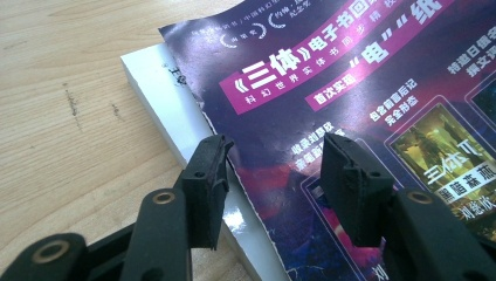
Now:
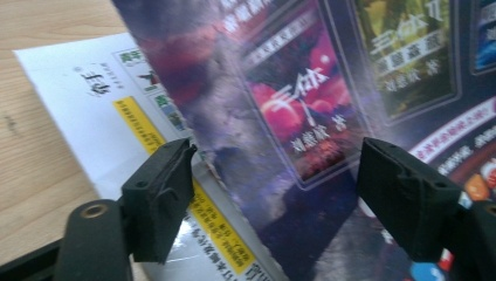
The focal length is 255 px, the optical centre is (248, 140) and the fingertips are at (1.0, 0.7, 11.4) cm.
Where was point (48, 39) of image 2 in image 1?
[137, 40]
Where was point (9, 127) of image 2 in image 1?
[115, 112]
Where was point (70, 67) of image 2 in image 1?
[160, 64]
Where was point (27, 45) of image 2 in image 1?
[123, 46]
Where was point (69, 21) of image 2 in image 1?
[151, 23]
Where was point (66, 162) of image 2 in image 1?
[157, 141]
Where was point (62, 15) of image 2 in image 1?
[146, 19]
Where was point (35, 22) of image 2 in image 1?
[127, 27]
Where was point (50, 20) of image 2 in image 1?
[137, 24]
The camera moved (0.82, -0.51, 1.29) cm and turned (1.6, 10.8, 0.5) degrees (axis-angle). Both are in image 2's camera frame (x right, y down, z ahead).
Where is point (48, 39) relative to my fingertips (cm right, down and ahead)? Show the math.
Same point in image 1: (137, 40)
Lens distortion: small
Corrected for the turn = (137, 40) rotated by (-1.6, -10.8, -0.5) degrees = (75, 39)
Shift in x = 75 − 48 = 27 px
Pixels from centre = 75 − 248 = -173 px
Depth = (focal length × move right − pixels from centre × move ahead) ÷ shift = (255 × 0.82 − (-173) × 1.29) ÷ 27 = (209.1 − (-223.17)) ÷ 27 = 432.27 ÷ 27 = 16.0 cm
Right of the camera ≈ -12.7 cm
Down from the camera ≈ -6.4 cm
From the fingertips = (right, down, depth) − fingertips = (-12.7, -6.4, 16.0) − (1.0, 0.7, 11.4) = (-13.7, -7.1, 4.6) cm
Between the fingers? no
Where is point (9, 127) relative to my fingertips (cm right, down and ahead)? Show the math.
Same point in image 1: (115, 112)
Lens distortion: small
Corrected for the turn = (115, 112) rotated by (-1.6, -10.8, -0.5) degrees = (47, 118)
Shift in x = 47 − 9 = 38 px
Pixels from centre = 47 − 248 = -201 px
Depth = (focal length × move right − pixels from centre × move ahead) ÷ shift = (255 × 0.82 − (-201) × 1.29) ÷ 38 = (209.1 − (-259.29)) ÷ 38 = 468.39 ÷ 38 = 12.3 cm
Right of the camera = (x − centre x) × depth ÷ focal length = (9 − 248) × 12.3 ÷ 255 = -11.5 cm
Down from the camera = (y − centre y) × depth ÷ focal length = (127 − 140) × 12.3 ÷ 255 = -0.6 cm
From the fingertips = (right, down, depth) − fingertips = (-11.5, -0.6, 12.3) − (1.0, 0.7, 11.4) = (-12.5, -1.3, 0.9) cm
Between the fingers? no
